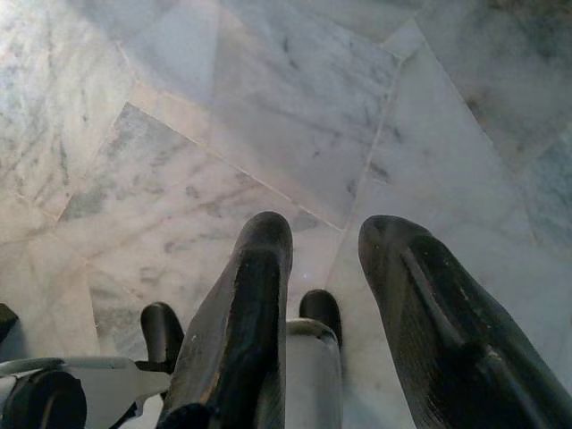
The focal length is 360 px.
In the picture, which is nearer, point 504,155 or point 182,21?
point 504,155

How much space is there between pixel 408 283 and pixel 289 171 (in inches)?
23.35

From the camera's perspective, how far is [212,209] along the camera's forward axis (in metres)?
0.675

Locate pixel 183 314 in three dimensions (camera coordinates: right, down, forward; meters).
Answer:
(-0.192, 0.192, 0.671)

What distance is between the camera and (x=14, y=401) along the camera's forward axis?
31.7cm

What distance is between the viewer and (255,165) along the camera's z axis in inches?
26.26

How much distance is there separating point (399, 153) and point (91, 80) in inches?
24.60

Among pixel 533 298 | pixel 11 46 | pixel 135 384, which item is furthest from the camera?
pixel 11 46

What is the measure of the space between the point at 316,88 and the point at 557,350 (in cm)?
59.3

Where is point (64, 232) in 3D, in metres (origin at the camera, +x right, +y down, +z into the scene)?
(-0.447, 0.043, 0.722)

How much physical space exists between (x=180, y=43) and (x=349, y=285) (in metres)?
0.560

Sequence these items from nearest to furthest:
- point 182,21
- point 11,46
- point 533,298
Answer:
1. point 533,298
2. point 182,21
3. point 11,46

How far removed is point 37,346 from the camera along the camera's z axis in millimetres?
719

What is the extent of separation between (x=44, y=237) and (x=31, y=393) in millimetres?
499

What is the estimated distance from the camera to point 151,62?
708 mm

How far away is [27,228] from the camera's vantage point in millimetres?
738

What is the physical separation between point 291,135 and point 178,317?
1.305 feet

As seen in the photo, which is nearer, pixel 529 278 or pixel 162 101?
pixel 529 278

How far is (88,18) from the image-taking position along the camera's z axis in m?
0.736

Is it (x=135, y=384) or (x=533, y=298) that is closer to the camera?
(x=135, y=384)

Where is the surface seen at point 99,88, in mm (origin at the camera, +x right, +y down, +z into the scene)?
(-379, -248, 726)

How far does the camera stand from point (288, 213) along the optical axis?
2.143 feet

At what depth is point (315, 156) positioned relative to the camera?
65.0 centimetres
